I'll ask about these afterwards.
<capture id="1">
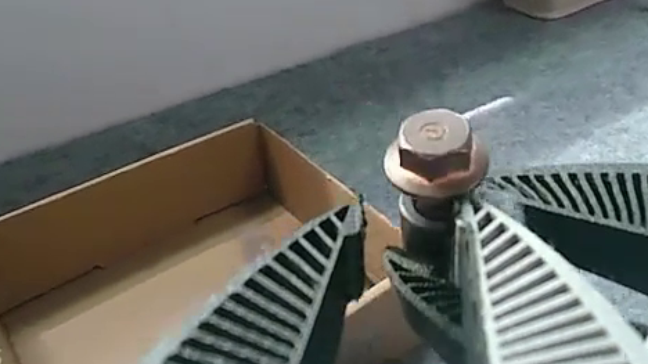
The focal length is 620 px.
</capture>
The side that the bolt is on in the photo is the right.
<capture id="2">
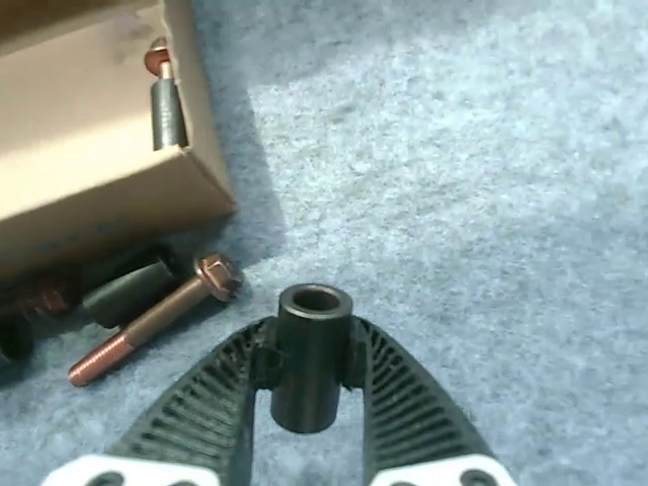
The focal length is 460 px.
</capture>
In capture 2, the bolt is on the left.
